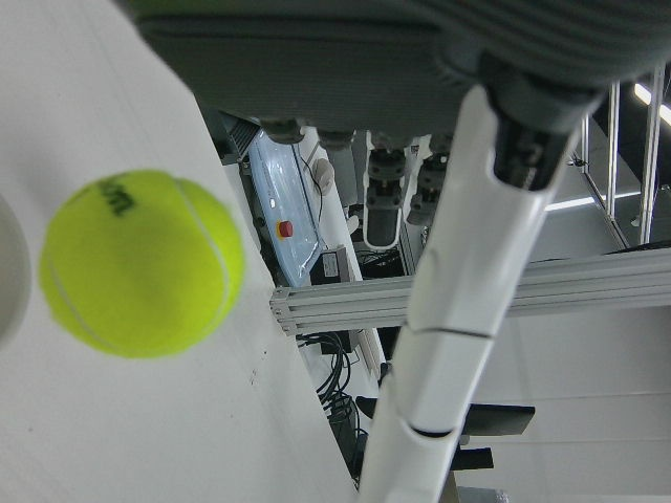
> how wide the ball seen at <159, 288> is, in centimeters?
roughly 9.1 cm
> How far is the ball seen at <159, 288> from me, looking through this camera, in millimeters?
roughly 211 mm
